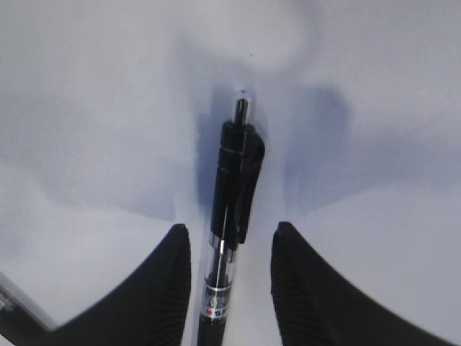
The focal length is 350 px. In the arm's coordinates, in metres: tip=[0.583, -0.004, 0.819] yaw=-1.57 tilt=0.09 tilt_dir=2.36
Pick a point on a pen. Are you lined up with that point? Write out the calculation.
Pen: pixel (229, 238)
Where the gripper would land: (229, 215)
Gap right in the image ≈ 0.000 m
Gap up in the image ≈ -0.010 m
Image right, in the arm's axes = (cos(yaw), sin(yaw)) = (cos(-1.57), sin(-1.57)) = (0.001, -1.000)
Image up, in the arm's axes = (-sin(yaw), cos(yaw)) = (1.000, 0.001)
Move = gap right · image right + gap up · image up = 0.000 · (0.001, -1.000) + (-0.010) · (1.000, 0.001) = (-0.010, 0.000) m
Goal = tip + move = (0.583, -0.004) + (-0.010, 0.000) = (0.573, -0.004) m
Distance to move = √((-0.010)² + 0.000²) = 0.010 m
Lined up (within 0.02 m)? 0.010 < 0.02, so yes
